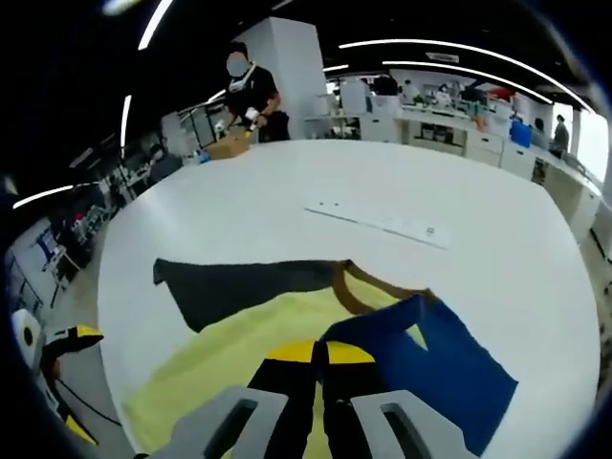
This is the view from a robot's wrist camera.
Relative to the camera, the spot at 415,366 sits at a depth of 155 mm.
Depth-wise, of the spot at 411,98 and the spot at 298,323, the nearer is the spot at 298,323.
The picture puts the spot at 150,310 at a depth of 271 mm.
Straight-line distance, the spot at 144,298 to the spot at 411,98: 5533 mm.
Looking through the camera, the spot at 144,298 is about 295 mm away.
